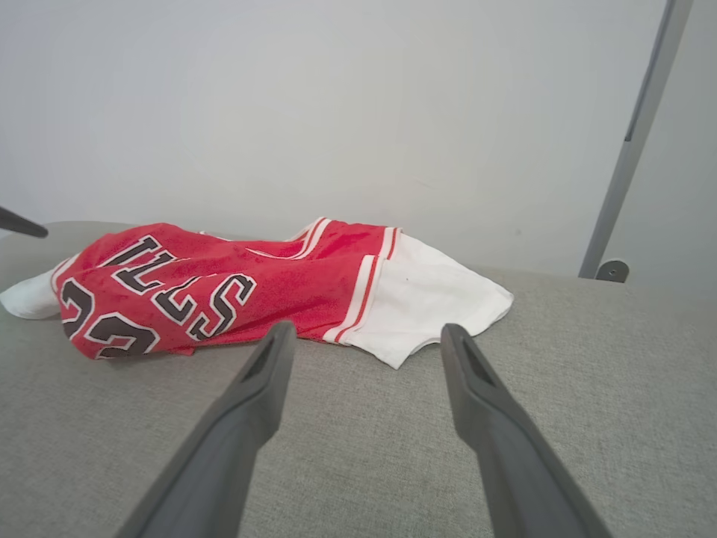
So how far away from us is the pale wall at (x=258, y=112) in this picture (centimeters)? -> approx. 56.0cm
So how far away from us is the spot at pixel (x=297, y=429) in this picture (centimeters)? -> approx. 23.6cm
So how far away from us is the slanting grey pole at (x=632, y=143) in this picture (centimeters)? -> approx. 47.3cm
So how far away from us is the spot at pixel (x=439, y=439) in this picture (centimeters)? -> approx. 22.5cm
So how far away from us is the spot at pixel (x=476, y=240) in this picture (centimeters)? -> approx. 58.1cm
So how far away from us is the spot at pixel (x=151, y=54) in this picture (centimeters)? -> approx. 55.1cm
